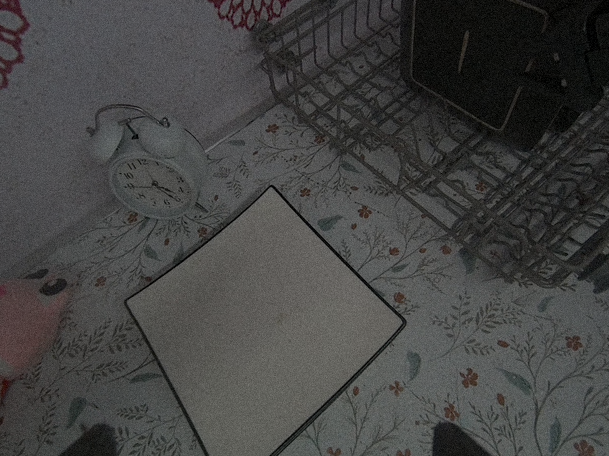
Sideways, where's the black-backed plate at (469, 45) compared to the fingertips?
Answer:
For the black-backed plate at (469, 45): 0.204 metres to the right.
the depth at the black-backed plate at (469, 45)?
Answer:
Looks like 0.343 metres.
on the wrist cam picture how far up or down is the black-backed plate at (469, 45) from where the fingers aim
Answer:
Offset is 0.114 metres up.
